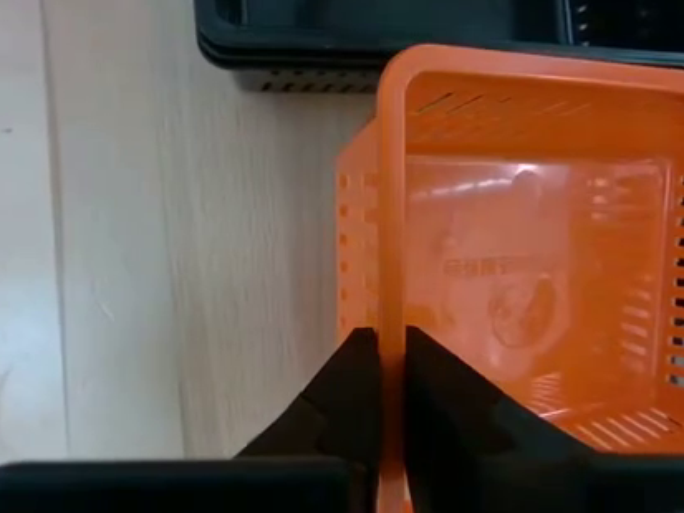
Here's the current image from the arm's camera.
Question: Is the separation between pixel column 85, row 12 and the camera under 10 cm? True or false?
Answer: False.

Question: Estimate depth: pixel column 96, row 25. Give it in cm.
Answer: Roughly 22.2 cm.

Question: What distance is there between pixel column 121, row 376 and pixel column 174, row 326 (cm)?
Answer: Around 2.9 cm, point to point.

